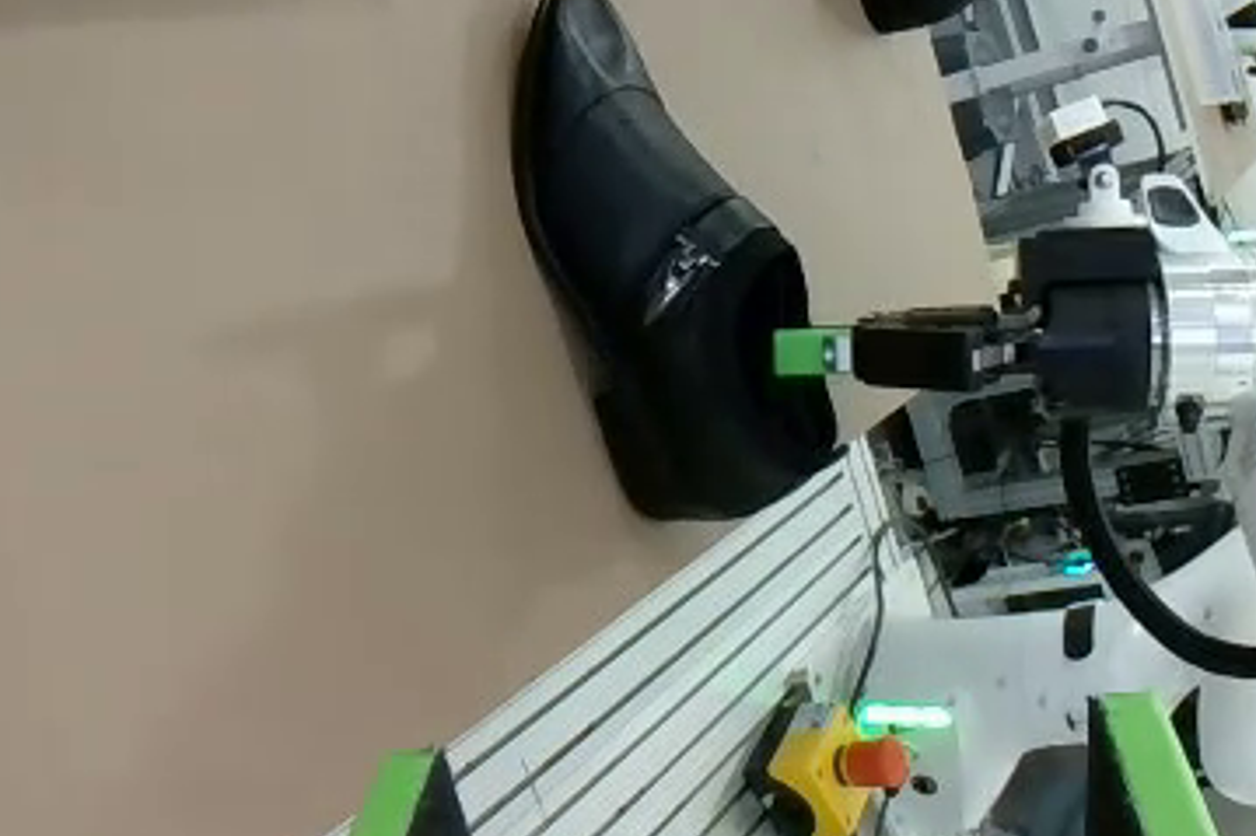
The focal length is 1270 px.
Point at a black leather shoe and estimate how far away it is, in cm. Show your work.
Position in the image: (673, 278)
Edges: (554, 285), (753, 210)
Apparent span = sqrt((753 - 554)**2 + (285 - 210)**2) = 213 px
Actual span ~ 10.0 cm
Distance = focal length * actual span / apparent span = 1270 * 10.0 / 213 = 59.6 cm
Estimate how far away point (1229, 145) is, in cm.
264.2
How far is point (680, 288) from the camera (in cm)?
56.2
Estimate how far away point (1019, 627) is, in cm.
99.4
